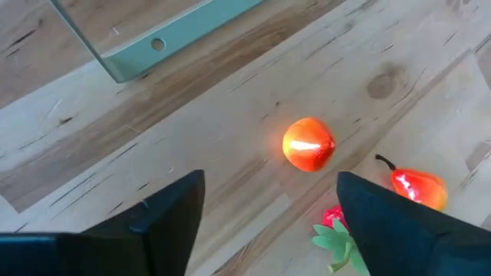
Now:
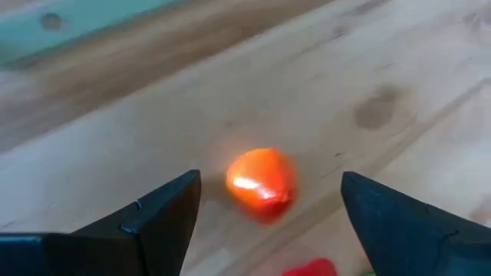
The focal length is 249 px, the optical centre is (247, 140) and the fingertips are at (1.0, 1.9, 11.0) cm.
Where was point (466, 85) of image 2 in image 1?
[452, 57]
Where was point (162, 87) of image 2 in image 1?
[228, 82]
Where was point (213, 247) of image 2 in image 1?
[277, 193]
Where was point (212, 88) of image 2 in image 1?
[262, 79]
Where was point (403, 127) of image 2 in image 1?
[405, 95]
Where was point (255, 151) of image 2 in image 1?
[300, 121]
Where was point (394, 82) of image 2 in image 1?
[394, 61]
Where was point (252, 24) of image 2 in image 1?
[285, 29]
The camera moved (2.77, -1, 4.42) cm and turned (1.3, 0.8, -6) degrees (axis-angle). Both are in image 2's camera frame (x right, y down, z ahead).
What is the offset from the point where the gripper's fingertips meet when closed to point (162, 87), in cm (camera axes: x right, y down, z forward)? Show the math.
In image 1: (228, 82)
Lens distortion: small
Without the rotation = (228, 82) rotated by (-1.3, -0.8, 6) degrees = (230, 86)
Shift in x = 230 - 162 = 68 px
Pixels from centre = 230 - 247 = -17 px
Depth = (focal length * move right - pixels from centre * move ahead) / shift = (249 * 2.77 - (-17) * 4.42) / 68 = (689.73 - (-75.14)) / 68 = 764.87 / 68 = 11.2 cm
Right of the camera = (x - centre x) * depth / focal length = (162 - 247) * 11.2 / 249 = -3.8 cm
Down from the camera = (y - centre y) * depth / focal length = (87 - 140) * 11.2 / 249 = -2.4 cm
Offset = (right, down, depth) - fingertips = (-3.8, -2.4, 11.2) - (1.0, 1.9, 11.0) = (-4.8, -4.3, 0.2) cm
Between the fingers? no
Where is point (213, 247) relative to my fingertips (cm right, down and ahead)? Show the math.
In image 1: (277, 193)
Lens distortion: small
Without the rotation = (277, 193) rotated by (-1.3, -0.8, 6) degrees = (268, 202)
Shift in x = 268 - 213 = 55 px
Pixels from centre = 268 - 247 = 21 px
Depth = (focal length * move right - pixels from centre * move ahead) / shift = (249 * 2.77 - 21 * 4.42) / 55 = (689.73 - 92.82) / 55 = 596.91 / 55 = 10.9 cm
Right of the camera = (x - centre x) * depth / focal length = (213 - 247) * 10.9 / 249 = -1.5 cm
Down from the camera = (y - centre y) * depth / focal length = (247 - 140) * 10.9 / 249 = 4.7 cm
Offset = (right, down, depth) - fingertips = (-1.5, 4.7, 10.9) - (1.0, 1.9, 11.0) = (-2.5, 2.8, -0.1) cm
Between the fingers? no
